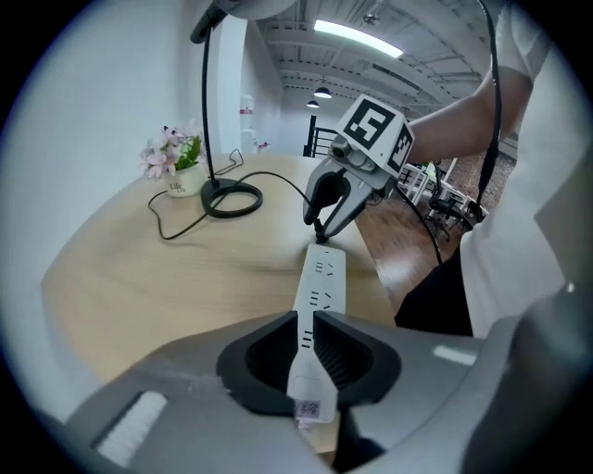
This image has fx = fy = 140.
Question: please estimate depth for the strip at (319, 297)
Answer: about 5.6 in

Question: please estimate depth for the surface at (217, 139)
Answer: about 34.9 in

Question: please estimate depth for the surface at (392, 312)
Answer: about 6.4 in

Question: please estimate depth for the surface at (279, 287)
Answer: about 7.1 in

Question: please estimate depth for the surface at (387, 218)
Answer: about 73.1 in

Question: please estimate depth for the surface at (395, 324)
Answer: about 5.9 in

Question: Work out how far the surface at (338, 192) is from the camera's viewpoint.
Answer: about 9.3 in

